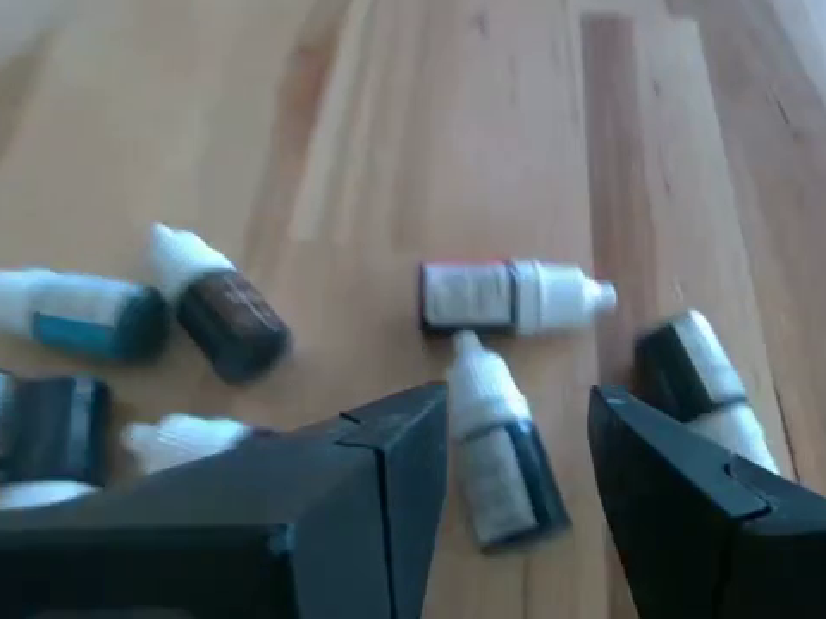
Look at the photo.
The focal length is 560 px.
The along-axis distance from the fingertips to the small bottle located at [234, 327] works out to 2.4 centimetres.
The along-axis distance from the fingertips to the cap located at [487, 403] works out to 1.0 centimetres.
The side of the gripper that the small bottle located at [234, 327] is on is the left.
